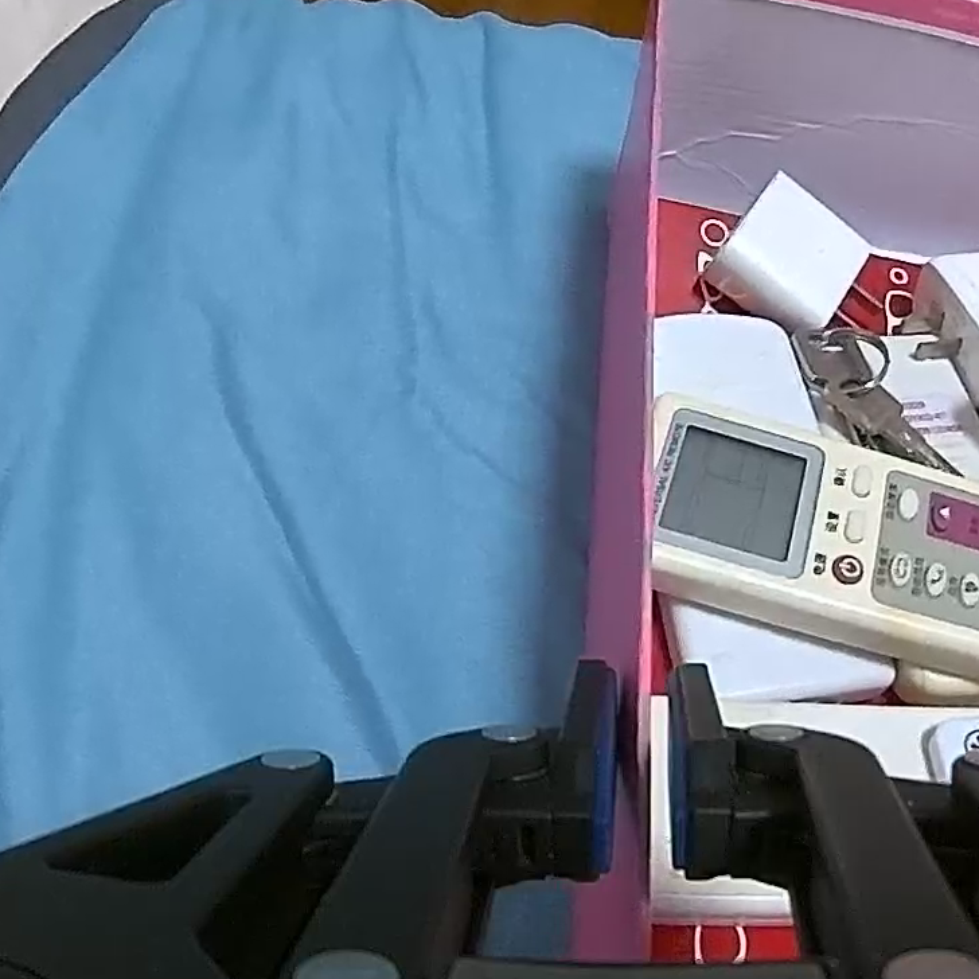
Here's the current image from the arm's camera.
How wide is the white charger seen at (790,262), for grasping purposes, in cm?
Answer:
4.0
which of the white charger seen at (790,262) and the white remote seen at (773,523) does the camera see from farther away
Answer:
white charger
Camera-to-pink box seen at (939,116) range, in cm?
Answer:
31.3
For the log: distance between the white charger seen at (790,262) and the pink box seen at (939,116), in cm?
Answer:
7.6
